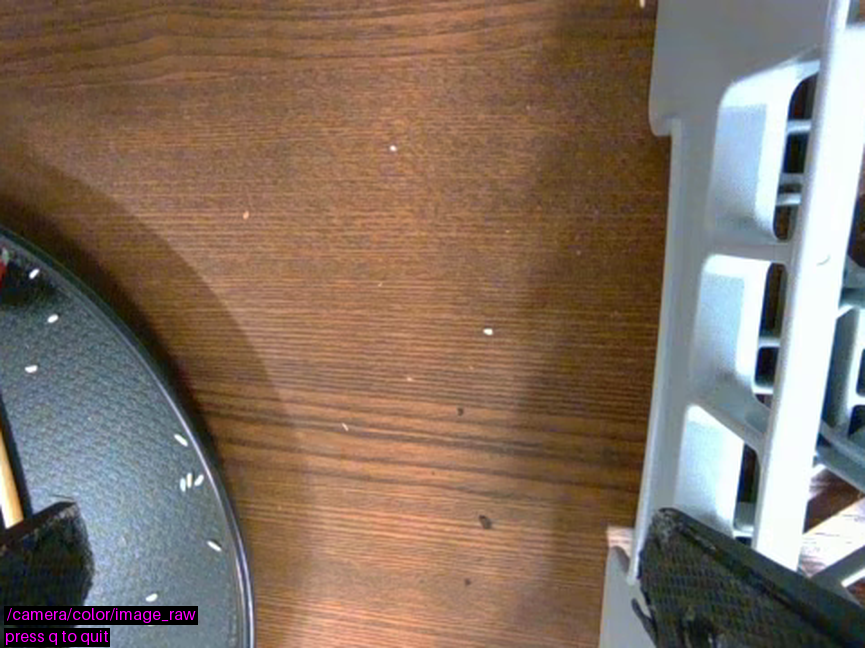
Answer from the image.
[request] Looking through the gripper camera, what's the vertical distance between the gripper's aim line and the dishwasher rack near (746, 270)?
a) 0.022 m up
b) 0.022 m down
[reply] a
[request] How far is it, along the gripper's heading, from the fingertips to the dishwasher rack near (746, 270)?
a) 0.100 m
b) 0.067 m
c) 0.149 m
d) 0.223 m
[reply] b
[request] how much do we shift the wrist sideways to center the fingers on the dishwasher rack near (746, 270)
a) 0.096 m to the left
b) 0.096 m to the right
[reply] b
